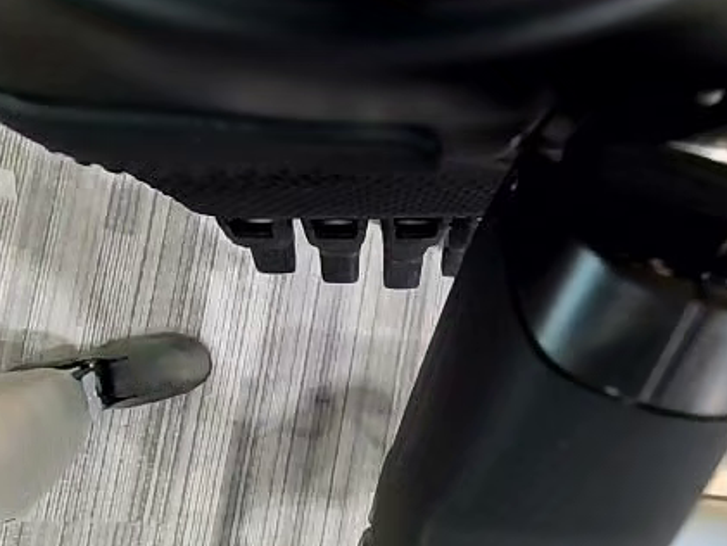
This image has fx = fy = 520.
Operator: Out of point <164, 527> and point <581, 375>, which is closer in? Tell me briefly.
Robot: Point <581, 375>, by the look of it.
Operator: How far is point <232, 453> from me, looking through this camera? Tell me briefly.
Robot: Looks like 58.4 cm.
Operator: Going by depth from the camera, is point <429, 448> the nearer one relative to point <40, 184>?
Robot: yes
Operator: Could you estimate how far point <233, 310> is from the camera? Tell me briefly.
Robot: The camera is 59.9 cm from point <233, 310>.
